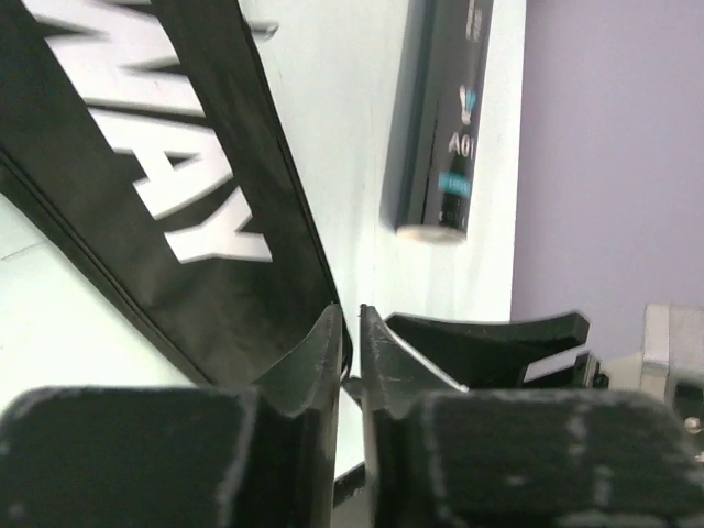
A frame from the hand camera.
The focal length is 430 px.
Q: When painting this scene from back to front, would the zipper teeth located at (15, 171) be painted after the tube located at (448, 90)?
A: Yes.
Q: To pass between the tube located at (448, 90) and the zipper teeth located at (15, 171) without going around either, which side of the tube located at (448, 90) should the fingers skim past, left or right?
A: Left.
Q: Taking the tube located at (448, 90) as zero, is the gripper's sideways error toward the camera's left or right?
A: Left.
Q: In the camera's view, would moving the gripper a little to the left bring it sideways nearer to the zipper teeth located at (15, 171)?
A: Yes.
